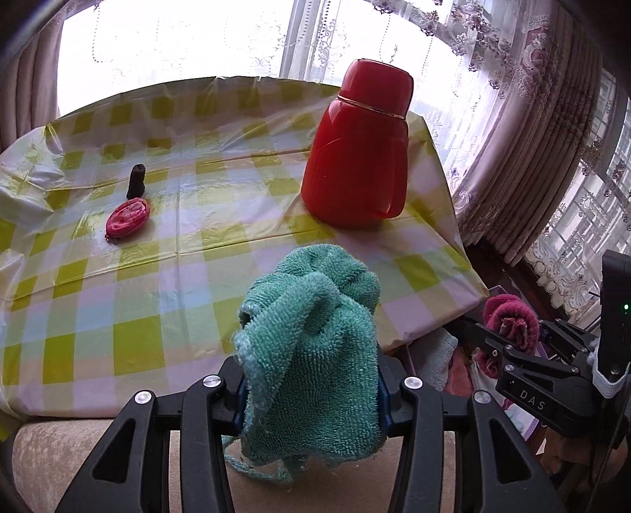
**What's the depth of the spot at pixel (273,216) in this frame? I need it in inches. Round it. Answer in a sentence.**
The camera depth at the spot at pixel (273,216) is 13 in.

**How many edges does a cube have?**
A cube has 12 edges.

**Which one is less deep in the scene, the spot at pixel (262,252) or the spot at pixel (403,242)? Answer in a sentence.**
Of the spot at pixel (403,242) and the spot at pixel (262,252), the one nearer the lens is the spot at pixel (262,252).

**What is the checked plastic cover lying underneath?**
It is underneath the red container and a small red and black item.

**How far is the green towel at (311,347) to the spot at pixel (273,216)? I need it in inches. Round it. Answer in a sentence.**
The real-world distance between the green towel at (311,347) and the spot at pixel (273,216) is approximately 11 in.

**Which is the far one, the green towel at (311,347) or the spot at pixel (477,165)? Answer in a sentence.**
Depth comparison of the green towel at (311,347) and the spot at pixel (477,165): the farther is the spot at pixel (477,165).

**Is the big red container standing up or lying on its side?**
It is standing upright.

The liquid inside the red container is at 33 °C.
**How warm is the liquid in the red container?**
The liquid is at 33 °C.

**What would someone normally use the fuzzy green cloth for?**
A cloth like that is normally used for wiping or drying things.

